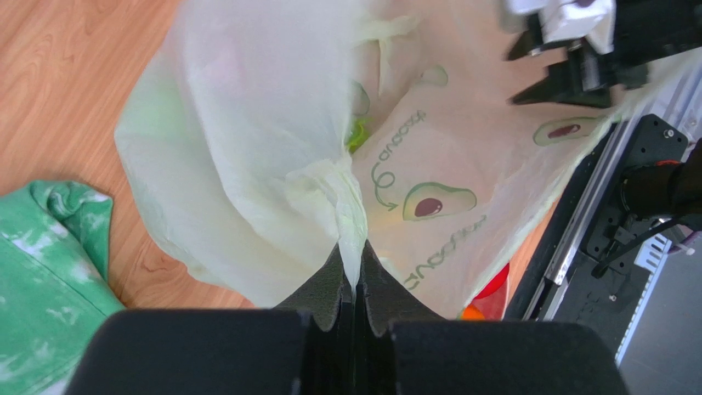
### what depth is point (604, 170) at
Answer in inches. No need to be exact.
17 inches

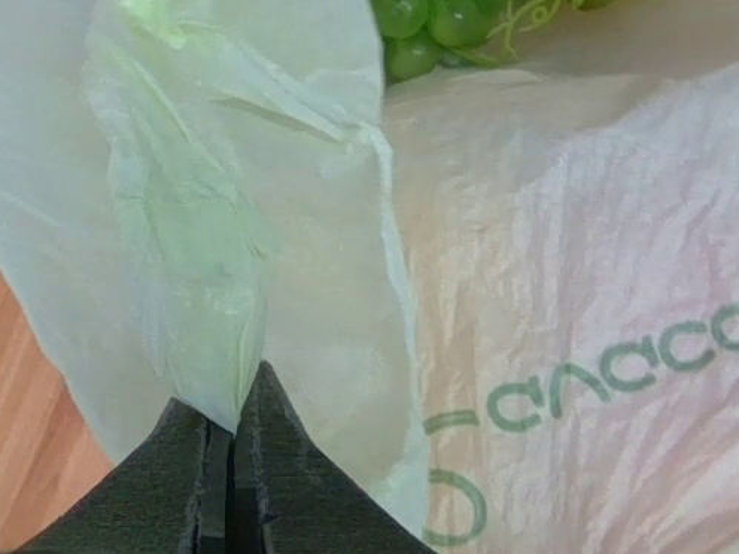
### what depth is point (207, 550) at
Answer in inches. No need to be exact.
3 inches

